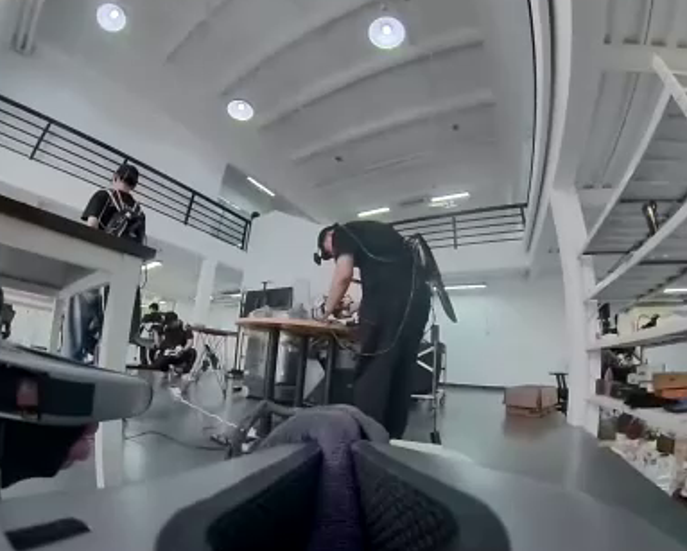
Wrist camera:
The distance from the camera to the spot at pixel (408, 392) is 1.35 metres.
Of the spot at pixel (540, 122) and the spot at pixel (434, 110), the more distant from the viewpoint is the spot at pixel (434, 110).
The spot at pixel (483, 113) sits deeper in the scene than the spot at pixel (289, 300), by 0.84 metres.
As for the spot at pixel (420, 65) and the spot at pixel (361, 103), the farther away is the spot at pixel (361, 103).
